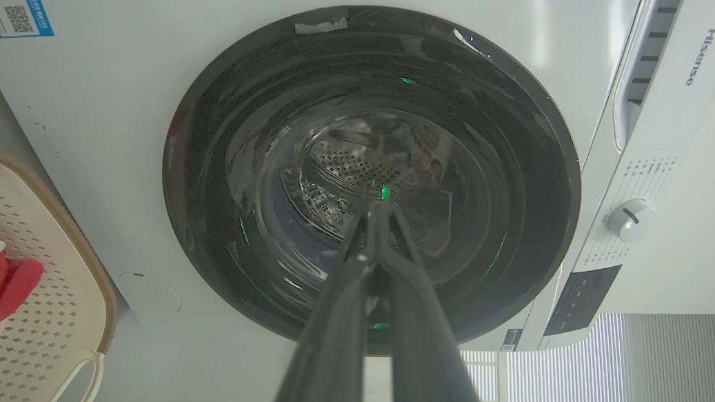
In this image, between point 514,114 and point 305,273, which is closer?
point 514,114

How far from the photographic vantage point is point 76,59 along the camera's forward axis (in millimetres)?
384

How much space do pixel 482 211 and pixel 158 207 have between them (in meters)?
0.430

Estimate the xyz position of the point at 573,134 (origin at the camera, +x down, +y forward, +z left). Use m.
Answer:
(-0.077, 0.369, -0.251)

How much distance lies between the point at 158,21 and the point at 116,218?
0.296 m

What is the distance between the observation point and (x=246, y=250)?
46.9 centimetres

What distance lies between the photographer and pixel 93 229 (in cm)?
52.7

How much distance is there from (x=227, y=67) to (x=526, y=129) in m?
0.307

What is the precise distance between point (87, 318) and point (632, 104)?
71.1 centimetres

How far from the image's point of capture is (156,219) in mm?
492

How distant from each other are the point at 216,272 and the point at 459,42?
0.409 meters

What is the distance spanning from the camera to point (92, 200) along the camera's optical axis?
1.624 ft

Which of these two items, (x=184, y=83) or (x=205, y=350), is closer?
(x=184, y=83)

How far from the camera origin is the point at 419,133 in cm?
38.7

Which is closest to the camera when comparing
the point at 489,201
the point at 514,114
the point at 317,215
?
the point at 514,114

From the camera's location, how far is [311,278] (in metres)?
0.520

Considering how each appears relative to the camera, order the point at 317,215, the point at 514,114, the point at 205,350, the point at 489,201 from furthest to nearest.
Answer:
the point at 205,350, the point at 317,215, the point at 489,201, the point at 514,114

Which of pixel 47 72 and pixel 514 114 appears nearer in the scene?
pixel 514 114

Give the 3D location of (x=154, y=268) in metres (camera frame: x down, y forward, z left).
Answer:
(0.105, 0.548, 0.314)

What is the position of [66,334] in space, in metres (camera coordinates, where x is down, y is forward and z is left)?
(0.171, 0.451, 0.373)

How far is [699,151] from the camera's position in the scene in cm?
41.2

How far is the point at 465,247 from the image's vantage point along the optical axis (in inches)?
17.88

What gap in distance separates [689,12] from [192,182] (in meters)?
0.551
